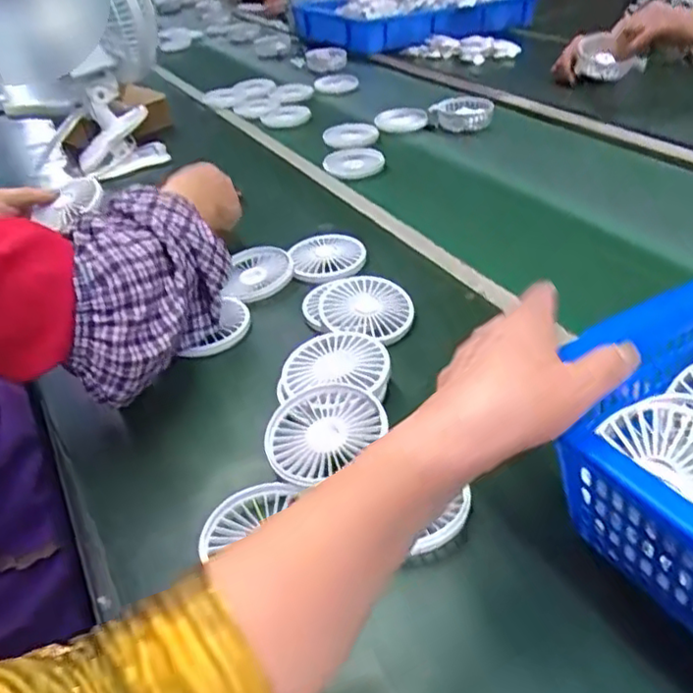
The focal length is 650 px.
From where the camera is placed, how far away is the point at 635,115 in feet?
4.234

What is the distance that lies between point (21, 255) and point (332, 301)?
0.943ft

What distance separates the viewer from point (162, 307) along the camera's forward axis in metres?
0.513

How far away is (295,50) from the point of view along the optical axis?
1755 mm

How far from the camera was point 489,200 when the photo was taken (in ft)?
3.311

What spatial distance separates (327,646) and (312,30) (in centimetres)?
204.6

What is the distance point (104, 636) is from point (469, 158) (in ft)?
2.990

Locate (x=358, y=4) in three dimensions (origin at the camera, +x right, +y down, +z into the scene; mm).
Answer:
(33, -934, 1769)

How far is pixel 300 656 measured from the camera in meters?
0.288

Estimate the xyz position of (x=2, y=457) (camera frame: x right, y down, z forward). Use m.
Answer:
(-0.316, 0.102, 0.596)

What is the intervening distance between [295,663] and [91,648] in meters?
0.088

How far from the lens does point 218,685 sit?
0.875ft

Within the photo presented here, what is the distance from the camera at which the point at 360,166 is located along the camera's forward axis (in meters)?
0.961

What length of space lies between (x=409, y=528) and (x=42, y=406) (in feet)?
1.249

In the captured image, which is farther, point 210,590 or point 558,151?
point 558,151

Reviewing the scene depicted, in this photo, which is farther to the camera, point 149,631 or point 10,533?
point 10,533

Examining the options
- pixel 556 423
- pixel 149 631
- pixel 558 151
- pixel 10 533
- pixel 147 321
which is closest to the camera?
pixel 149 631

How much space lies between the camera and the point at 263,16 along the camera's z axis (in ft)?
7.650

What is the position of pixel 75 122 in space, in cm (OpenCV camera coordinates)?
(-39.2, -32.4, 93.7)

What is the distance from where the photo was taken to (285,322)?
653 mm

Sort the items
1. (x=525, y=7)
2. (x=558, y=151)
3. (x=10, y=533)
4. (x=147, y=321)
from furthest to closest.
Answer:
(x=525, y=7), (x=558, y=151), (x=10, y=533), (x=147, y=321)

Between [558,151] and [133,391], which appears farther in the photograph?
[558,151]

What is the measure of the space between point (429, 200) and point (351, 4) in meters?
1.103
